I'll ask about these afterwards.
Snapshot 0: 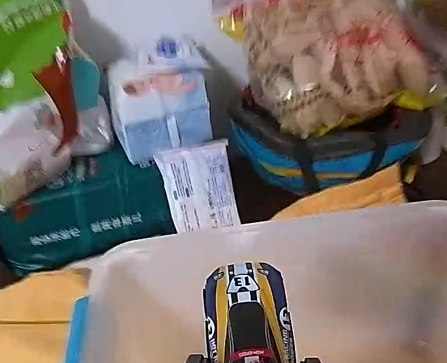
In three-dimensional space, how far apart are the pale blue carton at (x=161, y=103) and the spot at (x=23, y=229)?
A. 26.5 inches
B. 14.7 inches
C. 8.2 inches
C.
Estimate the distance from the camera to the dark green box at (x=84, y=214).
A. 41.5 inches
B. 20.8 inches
B.
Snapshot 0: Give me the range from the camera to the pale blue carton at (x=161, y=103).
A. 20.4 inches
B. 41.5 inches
A.
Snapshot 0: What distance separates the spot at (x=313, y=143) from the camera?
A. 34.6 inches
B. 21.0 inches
B.
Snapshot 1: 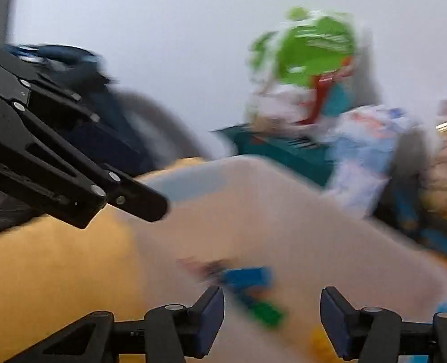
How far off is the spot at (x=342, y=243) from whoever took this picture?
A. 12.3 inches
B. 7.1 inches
A.
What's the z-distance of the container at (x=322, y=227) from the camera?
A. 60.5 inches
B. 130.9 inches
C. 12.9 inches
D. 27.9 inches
C.
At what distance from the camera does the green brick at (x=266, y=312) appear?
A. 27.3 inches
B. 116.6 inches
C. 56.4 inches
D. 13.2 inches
D.
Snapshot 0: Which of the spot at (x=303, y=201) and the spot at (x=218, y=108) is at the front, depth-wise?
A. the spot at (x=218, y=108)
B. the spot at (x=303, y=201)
B.
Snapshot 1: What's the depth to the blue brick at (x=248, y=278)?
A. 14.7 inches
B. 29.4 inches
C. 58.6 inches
A.
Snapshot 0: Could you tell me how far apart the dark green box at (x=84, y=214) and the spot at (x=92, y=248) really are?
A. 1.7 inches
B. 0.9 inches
A.
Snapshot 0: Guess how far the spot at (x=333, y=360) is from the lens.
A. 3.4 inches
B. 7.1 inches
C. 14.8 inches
C.
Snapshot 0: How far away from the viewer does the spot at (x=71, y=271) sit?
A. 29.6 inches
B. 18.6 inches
B.
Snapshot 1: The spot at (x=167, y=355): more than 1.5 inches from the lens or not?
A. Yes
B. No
A.
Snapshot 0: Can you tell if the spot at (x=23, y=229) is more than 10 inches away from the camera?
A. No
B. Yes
B.
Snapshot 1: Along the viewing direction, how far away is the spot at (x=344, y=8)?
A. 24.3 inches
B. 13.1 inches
A.
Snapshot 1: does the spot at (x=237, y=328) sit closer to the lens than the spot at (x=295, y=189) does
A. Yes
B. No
A.
